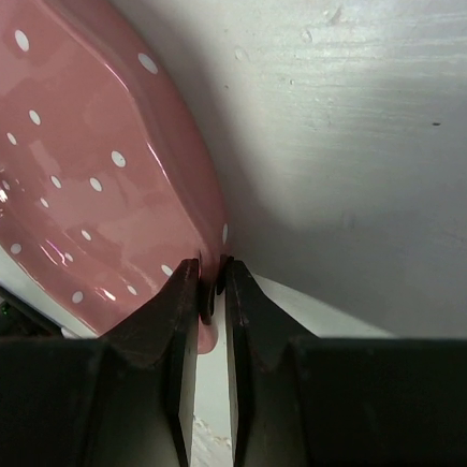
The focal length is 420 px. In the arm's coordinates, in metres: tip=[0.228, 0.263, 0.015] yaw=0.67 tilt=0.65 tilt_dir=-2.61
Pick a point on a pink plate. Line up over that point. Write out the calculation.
Pink plate: pixel (40, 102)
Going straight down, the gripper lands at: (227, 251)
Error right in the picture: about -0.079 m
Error up in the picture: about 0.039 m
Picture right, in the arm's axes = (cos(yaw), sin(yaw)) = (cos(0.67), sin(0.67)) = (0.784, 0.621)
Picture up, in the arm's axes = (-sin(yaw), cos(yaw)) = (-0.621, 0.784)
Move = error right * picture right + error up * picture up = -0.079 * (0.784, 0.621) + 0.039 * (-0.621, 0.784) = (-0.086, -0.018) m
Target = tip + move = (0.228, 0.263) + (-0.086, -0.018) = (0.142, 0.245) m
Length of the move = sqrt((-0.086)^2 + (-0.018)^2) = 0.088 m
Already lined up (within 0.02 m)? 0.088 >= 0.02, so no
